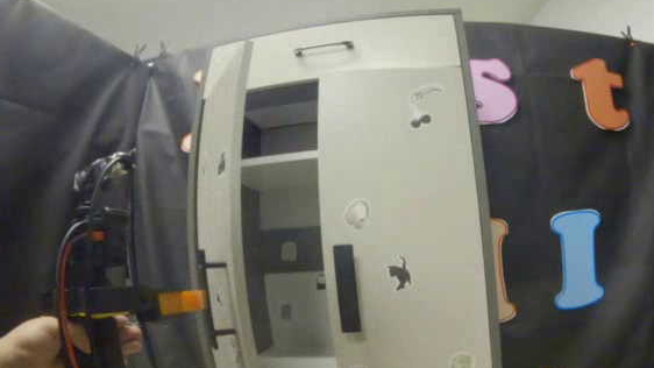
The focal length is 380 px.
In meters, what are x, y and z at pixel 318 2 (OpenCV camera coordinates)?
(-0.164, -1.493, 2.453)

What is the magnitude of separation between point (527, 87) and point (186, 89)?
105.5 centimetres

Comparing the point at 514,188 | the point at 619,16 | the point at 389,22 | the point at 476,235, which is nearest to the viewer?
the point at 476,235

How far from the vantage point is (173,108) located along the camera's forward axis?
1.100m

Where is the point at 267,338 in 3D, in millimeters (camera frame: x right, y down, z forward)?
(-176, 434, 879)

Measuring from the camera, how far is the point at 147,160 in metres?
1.063

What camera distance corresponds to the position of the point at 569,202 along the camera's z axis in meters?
0.865

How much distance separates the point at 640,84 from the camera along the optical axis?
34.67 inches

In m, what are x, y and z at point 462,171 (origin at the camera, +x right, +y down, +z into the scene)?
(0.221, -0.026, 0.583)

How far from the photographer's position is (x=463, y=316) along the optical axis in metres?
0.527

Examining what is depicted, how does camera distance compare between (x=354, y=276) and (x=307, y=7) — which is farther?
(x=307, y=7)

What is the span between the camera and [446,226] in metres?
0.568

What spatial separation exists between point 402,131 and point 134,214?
33.55 inches

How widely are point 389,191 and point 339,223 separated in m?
0.101

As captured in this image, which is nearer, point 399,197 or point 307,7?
point 399,197

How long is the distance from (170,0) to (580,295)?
297.9cm

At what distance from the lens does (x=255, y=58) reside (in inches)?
29.04

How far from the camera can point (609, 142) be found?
2.862 ft

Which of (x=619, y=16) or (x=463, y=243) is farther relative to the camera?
(x=619, y=16)

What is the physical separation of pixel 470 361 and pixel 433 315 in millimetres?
113

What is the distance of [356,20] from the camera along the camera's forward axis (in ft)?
2.370

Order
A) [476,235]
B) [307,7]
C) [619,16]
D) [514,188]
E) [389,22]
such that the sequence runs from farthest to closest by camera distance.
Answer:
1. [307,7]
2. [619,16]
3. [514,188]
4. [389,22]
5. [476,235]

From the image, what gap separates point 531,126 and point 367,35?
575 millimetres
